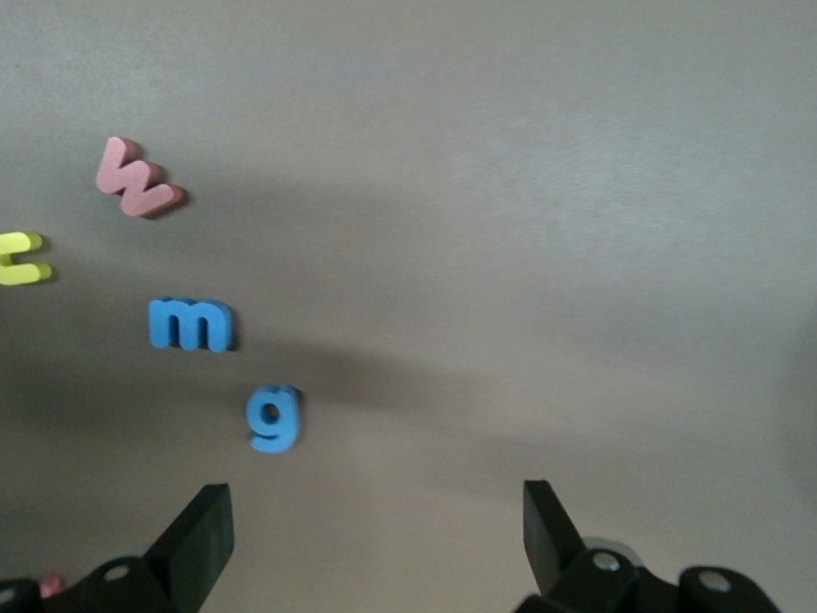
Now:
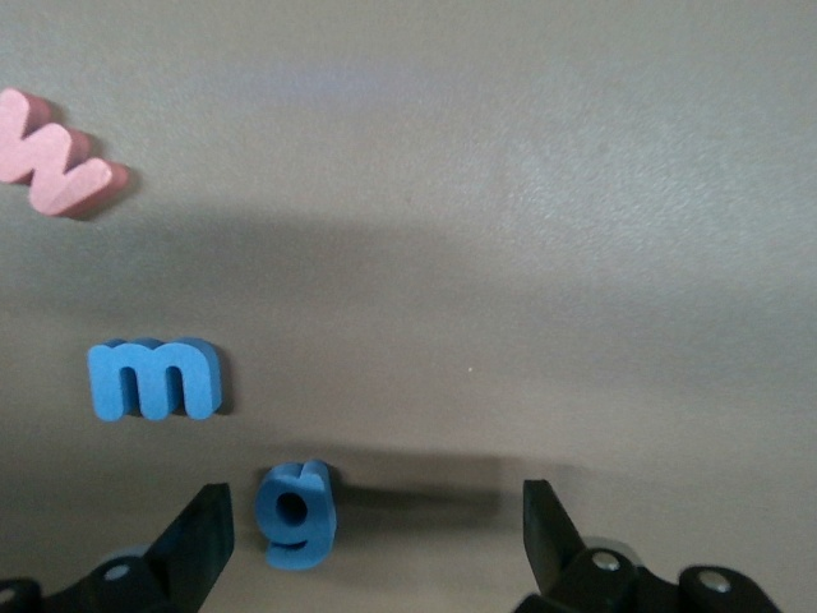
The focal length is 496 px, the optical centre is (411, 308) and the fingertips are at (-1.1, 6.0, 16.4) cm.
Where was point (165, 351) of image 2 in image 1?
[197, 307]
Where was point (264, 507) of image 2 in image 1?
[252, 411]
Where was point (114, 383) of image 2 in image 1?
[164, 325]
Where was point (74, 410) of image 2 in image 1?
[136, 340]
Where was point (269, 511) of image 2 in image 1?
[255, 414]
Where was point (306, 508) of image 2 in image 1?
[279, 414]
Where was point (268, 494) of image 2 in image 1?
[255, 403]
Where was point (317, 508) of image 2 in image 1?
[287, 415]
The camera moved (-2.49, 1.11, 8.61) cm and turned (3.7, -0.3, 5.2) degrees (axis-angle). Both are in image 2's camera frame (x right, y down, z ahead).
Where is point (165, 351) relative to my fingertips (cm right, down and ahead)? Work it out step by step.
In image 1: (197, 307)
Lens distortion: small
Corrected for the turn = (197, 307) rotated by (-3.7, 0.3, -5.2) degrees = (202, 358)
Parallax in x = 202 − 165 = 37 px
Pixels from centre = 202 − 411 = -209 px
Depth = (focal length × move right − pixels from centre × move ahead) / parallax = (496 × (-2.49) − (-209) × 8.61) / 37 = (-1235.04 − (-1799.49)) / 37 = 564.45 / 37 = 15.3 cm
Right of the camera = (x − centre x) × depth / focal length = (165 − 411) × 15.3 / 496 = -7.6 cm
Down from the camera = (y − centre y) × depth / focal length = (351 − 308) × 15.3 / 496 = 1.3 cm
Offset = (right, down, depth) − fingertips = (-7.6, 1.3, 15.3) − (-1.1, 6.0, 16.4) = (-6.5, -4.7, -1.1) cm
Between the fingers? no
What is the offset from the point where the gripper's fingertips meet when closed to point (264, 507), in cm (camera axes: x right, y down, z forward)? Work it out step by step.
In image 1: (252, 411)
Lens distortion: small
Corrected for the turn = (252, 411) rotated by (-3.7, 0.3, -5.2) degrees = (264, 459)
Parallax in y = 459 − 507 = -48 px
Pixels from centre = 459 − 308 = 151 px
Depth = (focal length × move down − pixels from centre × move ahead) / parallax = (496 × 1.11 − 151 × 8.61) / (-48) = (550.56 − 1300.11) / (-48) = -749.55 / (-48) = 15.6 cm
Right of the camera = (x − centre x) × depth / focal length = (264 − 411) × 15.6 / 496 = -4.6 cm
Down from the camera = (y − centre y) × depth / focal length = (507 − 308) × 15.6 / 496 = 6.3 cm
Offset = (right, down, depth) − fingertips = (-4.6, 6.3, 15.6) − (-1.1, 6.0, 16.4) = (-3.5, 0.3, -0.8) cm
Between the fingers? maybe
